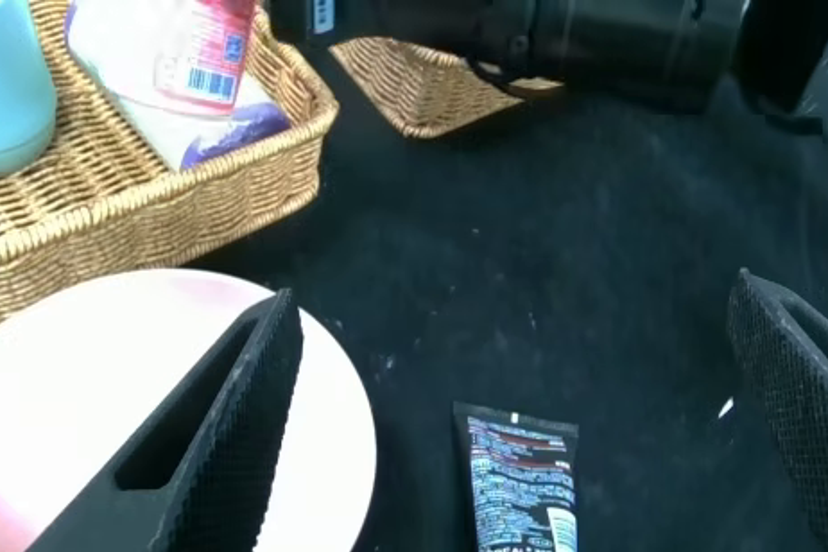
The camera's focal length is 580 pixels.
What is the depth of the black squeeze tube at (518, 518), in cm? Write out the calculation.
Physical span ≈ 5.1 cm
Opposite edges: (474, 518), (574, 518)
Span in pixels = 574 - 474 = 100 px
Depth = focal length · physical span / span in pixels = 580 · 5.1 / 100 = 29.6 cm
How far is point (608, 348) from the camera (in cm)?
37.8
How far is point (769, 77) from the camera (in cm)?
17.5
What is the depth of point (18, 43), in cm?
24.5
